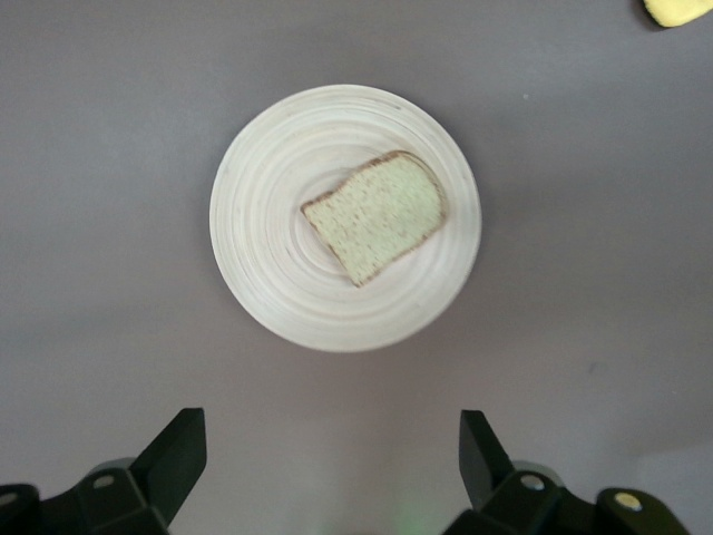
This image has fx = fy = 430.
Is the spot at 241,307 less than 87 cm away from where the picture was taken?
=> yes
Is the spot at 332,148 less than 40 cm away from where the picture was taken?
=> no
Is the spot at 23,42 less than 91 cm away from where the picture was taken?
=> yes
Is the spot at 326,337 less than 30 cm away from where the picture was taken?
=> no
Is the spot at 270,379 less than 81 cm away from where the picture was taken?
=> yes
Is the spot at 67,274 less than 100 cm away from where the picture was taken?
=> yes
